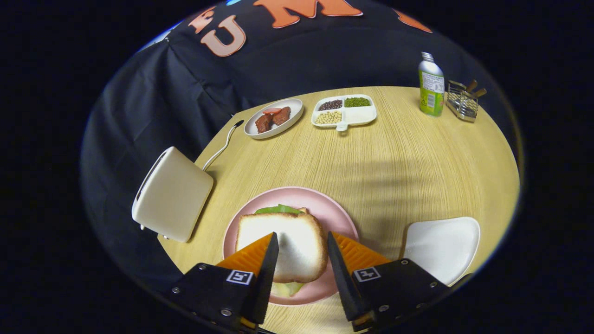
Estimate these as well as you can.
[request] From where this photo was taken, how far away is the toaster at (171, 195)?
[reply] 23.3 centimetres.
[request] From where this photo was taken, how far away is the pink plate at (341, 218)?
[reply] 17.5 centimetres.
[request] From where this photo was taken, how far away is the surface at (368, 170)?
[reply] 22.9 centimetres.
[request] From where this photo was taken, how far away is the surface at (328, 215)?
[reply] 19.3 centimetres.
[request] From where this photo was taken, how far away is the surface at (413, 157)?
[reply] 20.6 centimetres.
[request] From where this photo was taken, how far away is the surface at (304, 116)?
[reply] 41.0 centimetres.
